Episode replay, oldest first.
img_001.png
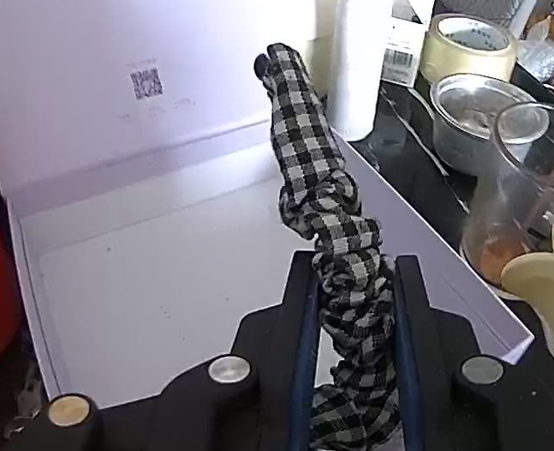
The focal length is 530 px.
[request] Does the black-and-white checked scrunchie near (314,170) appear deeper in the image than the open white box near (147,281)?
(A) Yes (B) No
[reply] (B) No
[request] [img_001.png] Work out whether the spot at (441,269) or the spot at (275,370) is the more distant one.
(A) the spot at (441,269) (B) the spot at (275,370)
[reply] (A) the spot at (441,269)
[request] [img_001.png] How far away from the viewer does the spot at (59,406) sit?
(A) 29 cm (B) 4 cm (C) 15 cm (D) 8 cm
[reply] (D) 8 cm
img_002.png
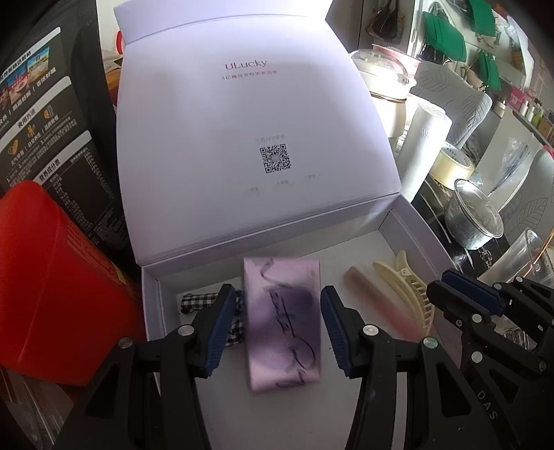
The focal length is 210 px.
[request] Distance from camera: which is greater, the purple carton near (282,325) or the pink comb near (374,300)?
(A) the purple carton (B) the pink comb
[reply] (B) the pink comb
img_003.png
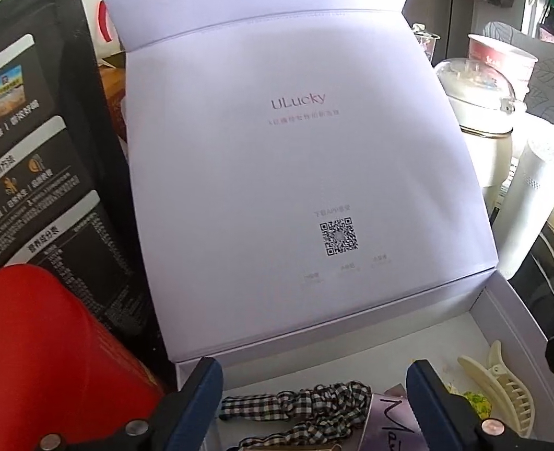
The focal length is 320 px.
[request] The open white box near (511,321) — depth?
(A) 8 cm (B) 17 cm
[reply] (B) 17 cm
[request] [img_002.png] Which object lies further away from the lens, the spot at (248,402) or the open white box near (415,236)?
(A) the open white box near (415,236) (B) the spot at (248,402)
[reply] (A) the open white box near (415,236)
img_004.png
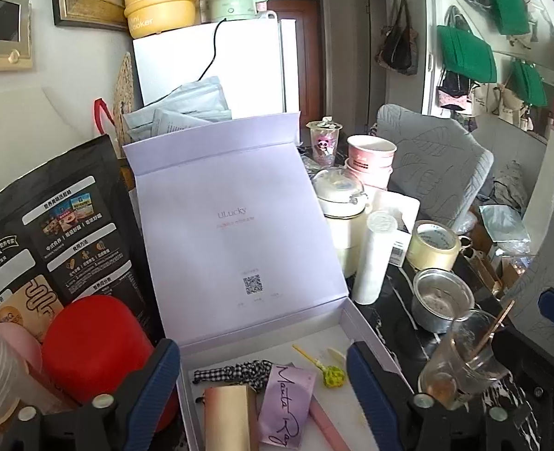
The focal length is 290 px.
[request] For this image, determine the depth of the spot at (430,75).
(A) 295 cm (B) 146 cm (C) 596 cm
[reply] (B) 146 cm
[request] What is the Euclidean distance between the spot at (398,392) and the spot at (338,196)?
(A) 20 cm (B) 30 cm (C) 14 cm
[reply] (B) 30 cm
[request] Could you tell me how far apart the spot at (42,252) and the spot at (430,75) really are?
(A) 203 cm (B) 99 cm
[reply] (A) 203 cm
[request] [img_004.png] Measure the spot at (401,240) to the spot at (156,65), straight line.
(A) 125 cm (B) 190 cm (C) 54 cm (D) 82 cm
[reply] (D) 82 cm
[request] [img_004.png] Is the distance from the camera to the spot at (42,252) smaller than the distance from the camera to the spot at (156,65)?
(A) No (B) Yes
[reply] (B) Yes
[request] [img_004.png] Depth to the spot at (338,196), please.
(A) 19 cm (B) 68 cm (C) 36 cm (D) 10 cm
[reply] (C) 36 cm
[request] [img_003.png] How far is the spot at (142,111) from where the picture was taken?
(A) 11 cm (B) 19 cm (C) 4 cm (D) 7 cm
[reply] (B) 19 cm
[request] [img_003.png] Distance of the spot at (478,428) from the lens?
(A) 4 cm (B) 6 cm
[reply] (B) 6 cm
